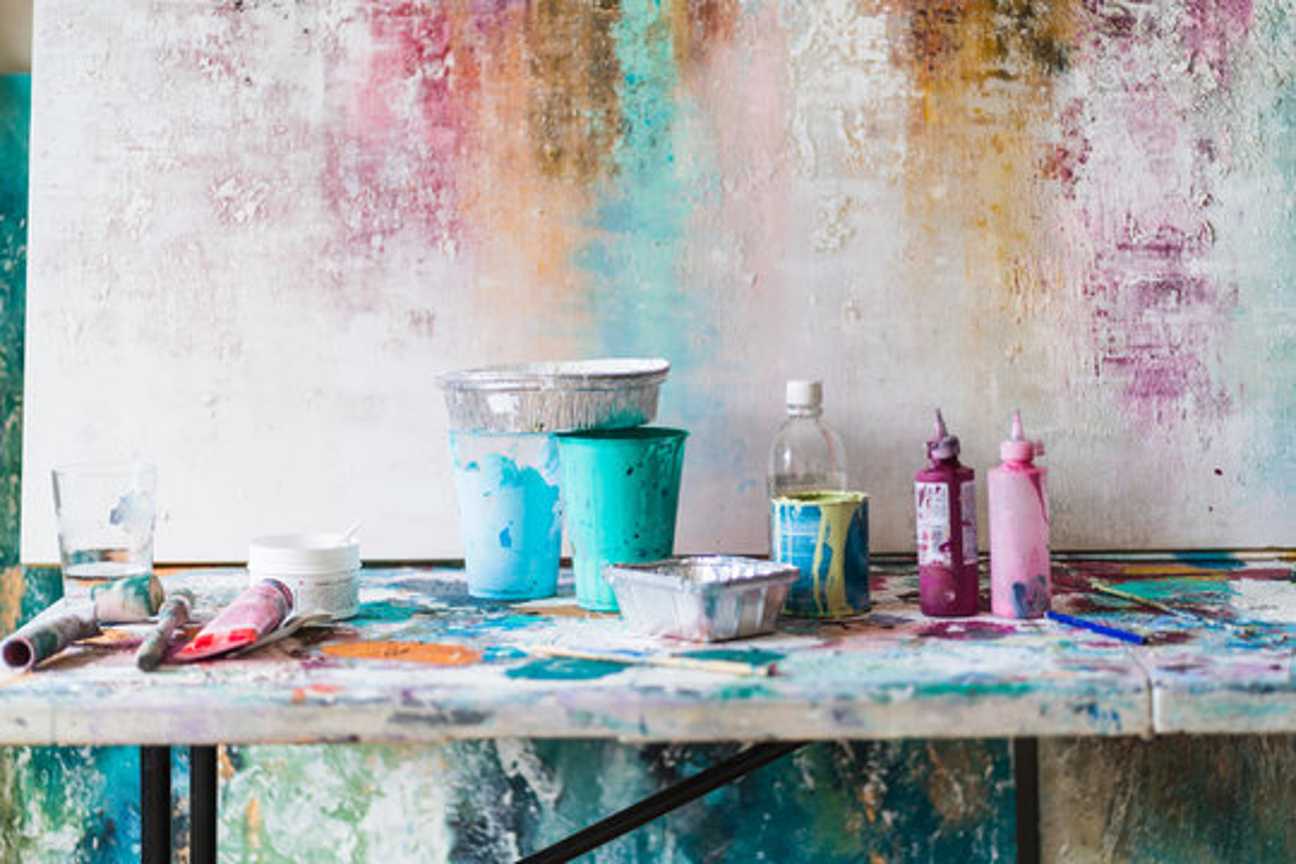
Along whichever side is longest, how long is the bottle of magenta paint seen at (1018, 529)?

Roughly 0.18 m.

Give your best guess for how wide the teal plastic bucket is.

Roughly 0.10 m.

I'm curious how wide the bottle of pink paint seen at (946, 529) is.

Roughly 0.05 m.

